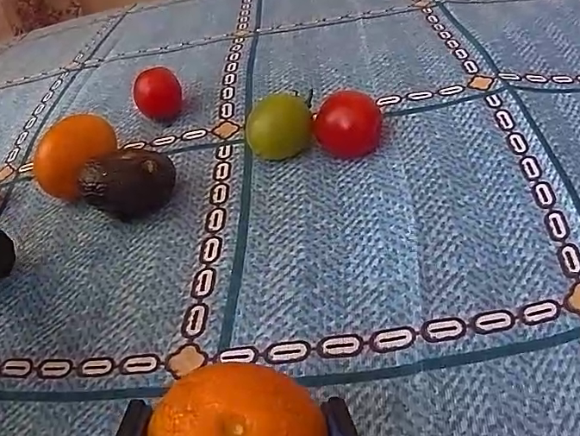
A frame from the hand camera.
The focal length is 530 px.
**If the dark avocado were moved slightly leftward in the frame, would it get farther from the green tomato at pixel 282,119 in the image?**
yes

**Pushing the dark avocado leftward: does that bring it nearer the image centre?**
no

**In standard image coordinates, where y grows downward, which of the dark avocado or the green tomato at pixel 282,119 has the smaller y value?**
the green tomato

